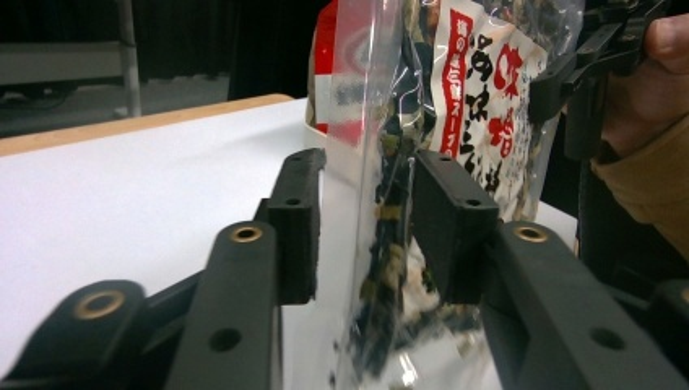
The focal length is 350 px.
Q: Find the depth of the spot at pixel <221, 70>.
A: 245.8 cm.
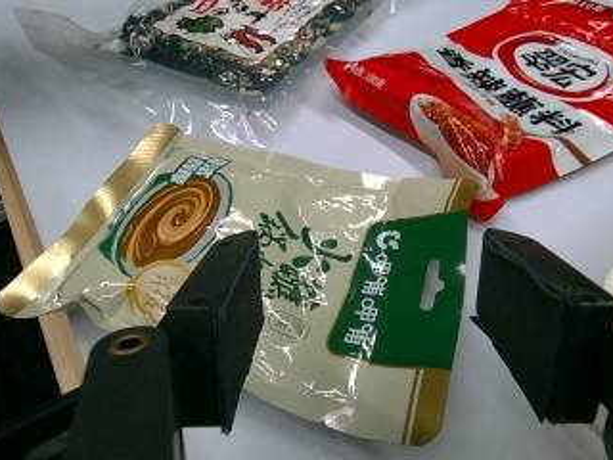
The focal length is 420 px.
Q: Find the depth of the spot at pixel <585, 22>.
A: 28.8 cm.
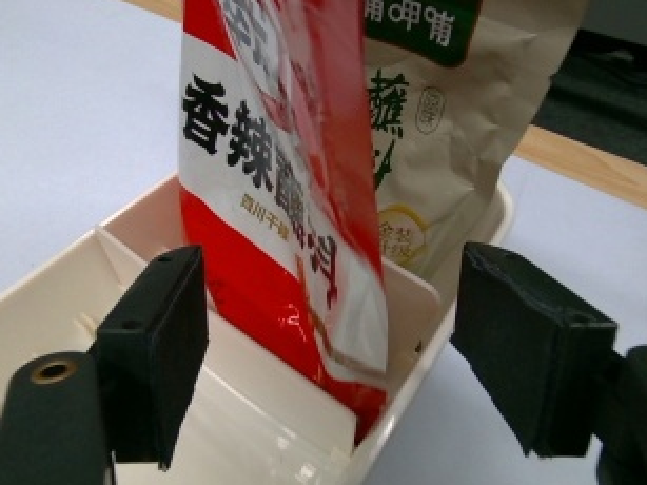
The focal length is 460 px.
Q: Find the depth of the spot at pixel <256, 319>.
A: 17.3 cm.
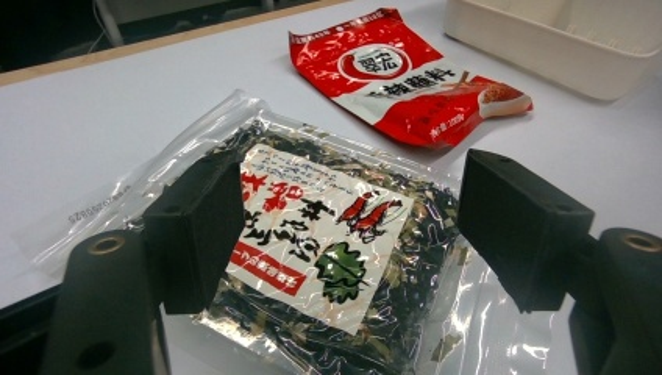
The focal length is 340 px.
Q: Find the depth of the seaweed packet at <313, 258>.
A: 18.3 cm.
